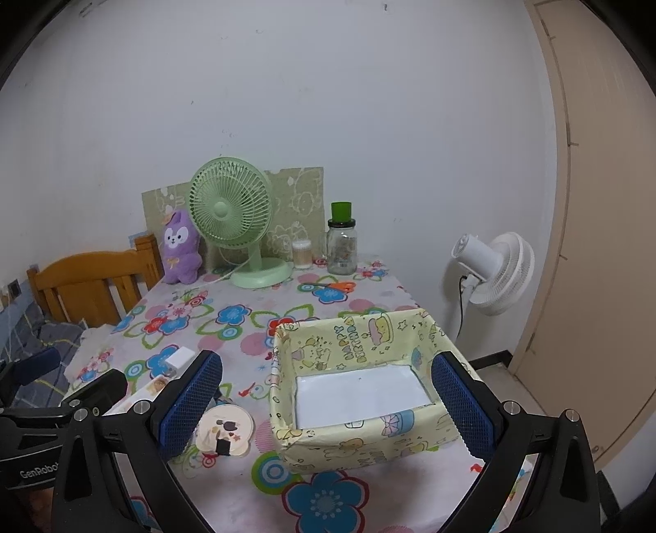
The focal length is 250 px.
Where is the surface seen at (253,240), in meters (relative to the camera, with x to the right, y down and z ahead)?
(-0.164, -0.093, 0.554)

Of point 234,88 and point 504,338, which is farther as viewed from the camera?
point 504,338

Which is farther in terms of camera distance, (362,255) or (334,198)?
(362,255)

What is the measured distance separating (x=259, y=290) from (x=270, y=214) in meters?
0.19

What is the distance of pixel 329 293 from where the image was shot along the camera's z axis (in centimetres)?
57.6

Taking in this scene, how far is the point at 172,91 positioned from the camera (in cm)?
50.0

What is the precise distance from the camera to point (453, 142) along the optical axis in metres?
0.67

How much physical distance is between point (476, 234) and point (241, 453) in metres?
0.95

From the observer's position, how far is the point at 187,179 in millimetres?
635

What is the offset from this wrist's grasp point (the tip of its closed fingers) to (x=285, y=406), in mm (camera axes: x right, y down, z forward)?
(-40, 83, 89)

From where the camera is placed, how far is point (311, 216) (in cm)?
73.4

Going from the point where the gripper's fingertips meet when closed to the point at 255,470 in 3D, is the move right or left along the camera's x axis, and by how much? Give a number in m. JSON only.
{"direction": "left", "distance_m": 0.077}

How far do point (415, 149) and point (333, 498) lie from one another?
839 millimetres

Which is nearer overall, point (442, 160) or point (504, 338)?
point (442, 160)

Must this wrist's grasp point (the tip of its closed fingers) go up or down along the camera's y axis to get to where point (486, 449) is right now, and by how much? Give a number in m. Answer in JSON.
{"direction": "down", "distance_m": 0.017}

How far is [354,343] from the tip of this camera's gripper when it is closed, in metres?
0.20

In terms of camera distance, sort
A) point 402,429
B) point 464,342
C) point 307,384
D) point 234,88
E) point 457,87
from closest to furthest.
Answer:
1. point 402,429
2. point 307,384
3. point 234,88
4. point 457,87
5. point 464,342

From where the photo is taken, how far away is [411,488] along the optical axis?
18.0 cm

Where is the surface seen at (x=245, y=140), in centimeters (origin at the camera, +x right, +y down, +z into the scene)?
(-23.1, -40.0, 61.6)

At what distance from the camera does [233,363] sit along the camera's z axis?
37.0cm

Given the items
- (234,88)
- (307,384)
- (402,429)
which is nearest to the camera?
(402,429)

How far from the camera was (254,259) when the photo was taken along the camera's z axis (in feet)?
2.12

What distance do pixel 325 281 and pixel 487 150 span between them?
75.1 cm

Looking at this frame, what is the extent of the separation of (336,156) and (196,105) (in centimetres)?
46.3

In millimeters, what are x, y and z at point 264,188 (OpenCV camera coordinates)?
(-129, -192, 490)

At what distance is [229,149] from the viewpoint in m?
0.62

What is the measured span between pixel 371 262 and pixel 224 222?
0.43 meters
